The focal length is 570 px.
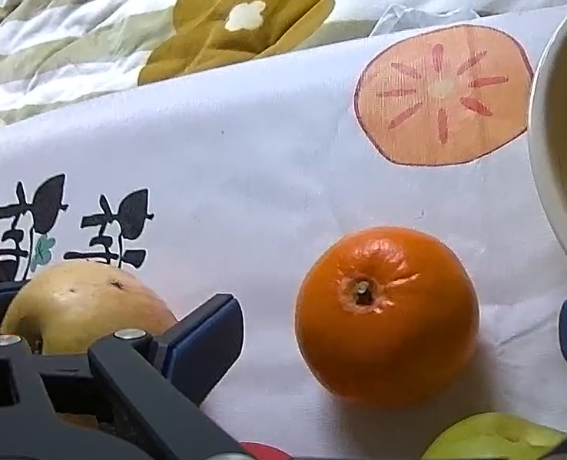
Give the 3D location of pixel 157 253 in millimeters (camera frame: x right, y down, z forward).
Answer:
(-58, 12, 261)

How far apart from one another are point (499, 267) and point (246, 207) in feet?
0.370

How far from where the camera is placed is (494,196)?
21.1cm

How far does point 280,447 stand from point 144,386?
0.129 metres

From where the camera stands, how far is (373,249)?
0.172 m

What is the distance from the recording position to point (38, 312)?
18.8cm

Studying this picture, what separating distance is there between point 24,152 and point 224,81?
0.148 m

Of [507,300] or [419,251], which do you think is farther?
[507,300]

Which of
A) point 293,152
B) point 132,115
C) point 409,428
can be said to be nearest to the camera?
point 409,428

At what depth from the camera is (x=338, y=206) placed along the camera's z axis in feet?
0.777

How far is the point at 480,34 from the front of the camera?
254 millimetres

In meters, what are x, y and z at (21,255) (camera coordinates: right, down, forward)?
(-0.148, 0.017, 0.298)

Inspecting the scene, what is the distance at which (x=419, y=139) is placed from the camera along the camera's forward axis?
23.8 cm

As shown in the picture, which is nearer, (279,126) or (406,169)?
(406,169)

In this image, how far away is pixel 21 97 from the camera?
77.5cm

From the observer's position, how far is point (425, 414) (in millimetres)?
184

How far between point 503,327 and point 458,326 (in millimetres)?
33

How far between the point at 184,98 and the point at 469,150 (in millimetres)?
161

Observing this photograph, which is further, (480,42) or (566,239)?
(480,42)

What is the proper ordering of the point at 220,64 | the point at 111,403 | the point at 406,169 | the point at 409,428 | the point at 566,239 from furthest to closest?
1. the point at 220,64
2. the point at 406,169
3. the point at 409,428
4. the point at 566,239
5. the point at 111,403

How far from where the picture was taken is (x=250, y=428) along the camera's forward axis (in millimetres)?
206

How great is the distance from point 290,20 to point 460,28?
14.89 inches

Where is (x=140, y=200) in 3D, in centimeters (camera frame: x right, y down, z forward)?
(-7.2, -1.3, 28.2)
